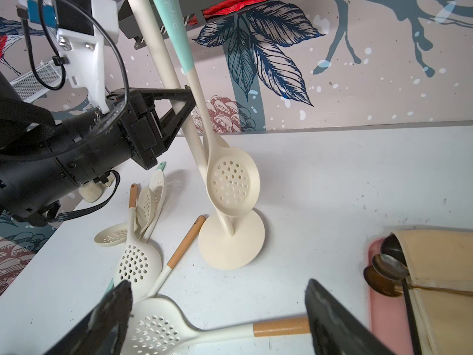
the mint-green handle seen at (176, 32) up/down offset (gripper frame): Up by 0.12 m
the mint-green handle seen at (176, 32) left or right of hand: Left
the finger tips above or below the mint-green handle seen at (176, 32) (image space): Below
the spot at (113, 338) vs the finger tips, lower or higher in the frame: Lower
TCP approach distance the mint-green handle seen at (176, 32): 0.17 m
